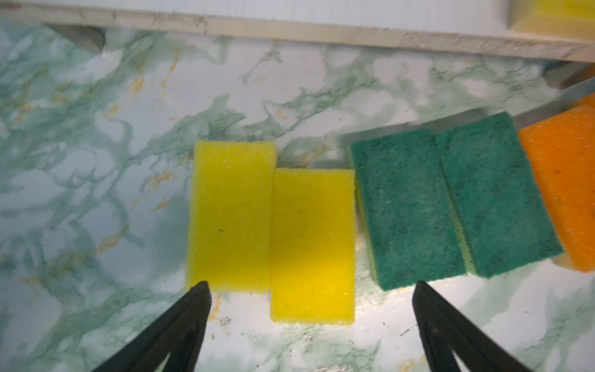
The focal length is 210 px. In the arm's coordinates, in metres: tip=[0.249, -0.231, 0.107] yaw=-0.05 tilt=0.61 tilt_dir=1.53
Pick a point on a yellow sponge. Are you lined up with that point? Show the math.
Yellow sponge: at (312, 236)
Where the gripper would land if lowered straight down: (308, 254)
Error right in the image: about 0.003 m
Error up in the image: about 0.012 m
Image right, in the arm's axes = (cos(yaw), sin(yaw)) = (cos(-0.05), sin(-0.05)) = (0.999, -0.050)
Image up, in the arm's axes = (-sin(yaw), cos(yaw)) = (0.050, 0.999)
Move = error right * image right + error up * image up = 0.003 * (0.999, -0.050) + 0.012 * (0.050, 0.999) = (0.004, 0.012) m
Target = tip + move = (0.249, -0.231) + (0.004, 0.012) = (0.253, -0.219) m
Length of the move = sqrt(0.004^2 + 0.012^2) = 0.013 m
Lined up (within 0.02 m)? 0.013 < 0.02, so yes
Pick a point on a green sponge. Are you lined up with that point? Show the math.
Green sponge: at (507, 225)
Where the gripper would land if lowered straight down: (308, 254)
Error right in the image: about 0.159 m
Error up in the image: about 0.020 m
Image right, in the arm's axes = (cos(yaw), sin(yaw)) = (cos(-0.05), sin(-0.05)) = (0.999, -0.050)
Image up, in the arm's axes = (-sin(yaw), cos(yaw)) = (0.050, 0.999)
Move = error right * image right + error up * image up = 0.159 * (0.999, -0.050) + 0.020 * (0.050, 0.999) = (0.160, 0.012) m
Target = tip + move = (0.249, -0.231) + (0.160, 0.012) = (0.409, -0.219) m
Length of the move = sqrt(0.160^2 + 0.012^2) = 0.160 m
Lined up (within 0.02 m)? 0.160 >= 0.02, so no
